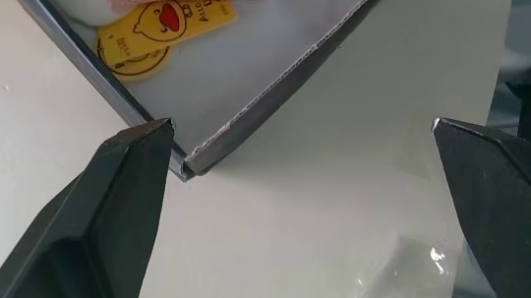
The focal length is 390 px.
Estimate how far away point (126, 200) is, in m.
0.072
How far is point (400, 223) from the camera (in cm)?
23.2
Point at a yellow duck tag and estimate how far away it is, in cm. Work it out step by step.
Position in the image: (156, 26)
Edges: (101, 44), (229, 1)
Apparent size = √((229 - 101)² + (44 - 1)²) = 135 px
Real size ≈ 7.4 cm
Distance from the camera = focal length × real size / apparent size = 390 × 7.4 / 135 = 21.4 cm
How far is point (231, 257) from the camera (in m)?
0.215
